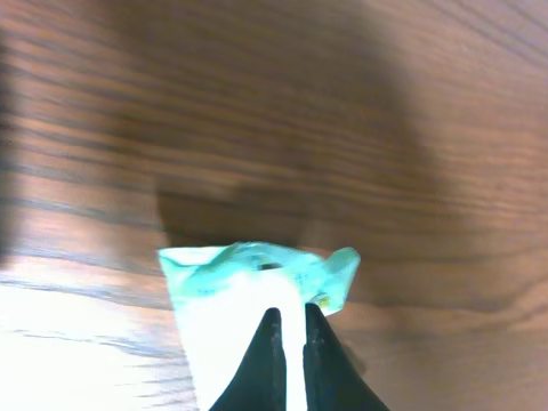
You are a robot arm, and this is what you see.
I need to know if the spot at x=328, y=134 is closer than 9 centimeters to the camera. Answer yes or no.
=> No
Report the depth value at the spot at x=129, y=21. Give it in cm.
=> 14.7
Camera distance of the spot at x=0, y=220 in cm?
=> 13.4
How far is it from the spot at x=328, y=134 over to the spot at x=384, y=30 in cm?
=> 6.9
